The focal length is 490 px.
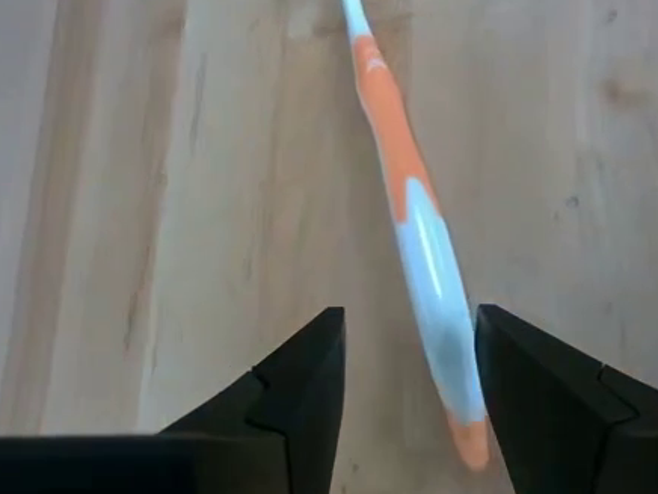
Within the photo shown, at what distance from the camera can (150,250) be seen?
0.173 meters

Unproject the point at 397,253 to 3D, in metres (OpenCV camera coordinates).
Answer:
(0.019, 0.002, 0.131)

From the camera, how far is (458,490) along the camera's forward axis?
11.3cm

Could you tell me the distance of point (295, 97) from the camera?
15.7 cm

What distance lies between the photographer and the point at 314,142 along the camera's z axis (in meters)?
0.150

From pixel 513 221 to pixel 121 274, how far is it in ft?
0.436

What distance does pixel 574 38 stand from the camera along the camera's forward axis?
0.119 m

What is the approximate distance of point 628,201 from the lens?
0.349ft

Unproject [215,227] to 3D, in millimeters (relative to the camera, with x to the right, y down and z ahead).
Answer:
(-36, -6, 162)

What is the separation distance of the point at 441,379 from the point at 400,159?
5.7 centimetres

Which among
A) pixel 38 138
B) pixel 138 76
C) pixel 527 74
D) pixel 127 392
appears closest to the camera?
pixel 527 74

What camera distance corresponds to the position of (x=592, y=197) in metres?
0.110

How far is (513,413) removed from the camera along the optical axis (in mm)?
90

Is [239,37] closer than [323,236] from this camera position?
No

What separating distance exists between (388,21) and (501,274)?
8.3cm

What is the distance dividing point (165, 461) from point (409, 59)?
130 mm

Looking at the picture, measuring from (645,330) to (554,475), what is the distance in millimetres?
46

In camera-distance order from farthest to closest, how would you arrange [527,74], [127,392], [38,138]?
1. [38,138]
2. [127,392]
3. [527,74]

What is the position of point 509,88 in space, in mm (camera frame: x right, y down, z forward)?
(48, -42, 125)

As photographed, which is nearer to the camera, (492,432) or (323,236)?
(492,432)

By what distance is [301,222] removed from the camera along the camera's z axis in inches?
5.80

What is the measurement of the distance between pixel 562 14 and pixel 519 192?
4.9 centimetres

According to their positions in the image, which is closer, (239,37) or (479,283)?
(479,283)
